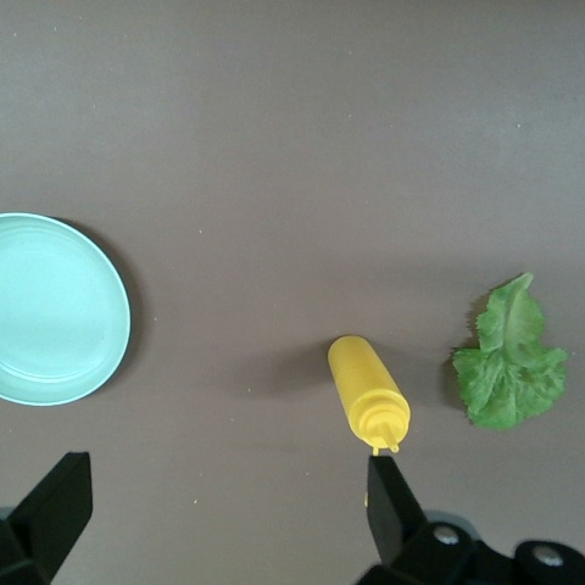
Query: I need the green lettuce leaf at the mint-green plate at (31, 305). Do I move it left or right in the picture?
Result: left
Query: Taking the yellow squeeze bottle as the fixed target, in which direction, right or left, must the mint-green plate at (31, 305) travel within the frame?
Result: right
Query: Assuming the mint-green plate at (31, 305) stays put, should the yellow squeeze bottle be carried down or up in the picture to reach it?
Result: up
